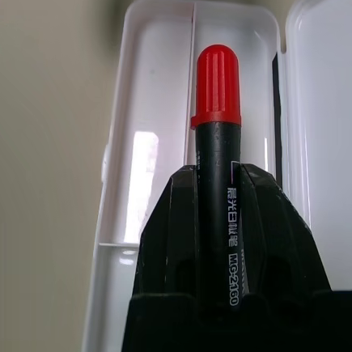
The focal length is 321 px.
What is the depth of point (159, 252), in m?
0.083
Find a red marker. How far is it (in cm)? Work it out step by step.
Position in the image: (217, 117)
Edges: (214, 44), (218, 308)
Span in pixels = sqrt((218 - 214)^2 + (308 - 44)^2) = 264 px
Real span ≈ 9.5 cm
Depth = focal length * real span / span in pixels = 321 * 9.5 / 264 = 11.6 cm
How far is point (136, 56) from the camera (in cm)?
18.3
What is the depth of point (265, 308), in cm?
6.2
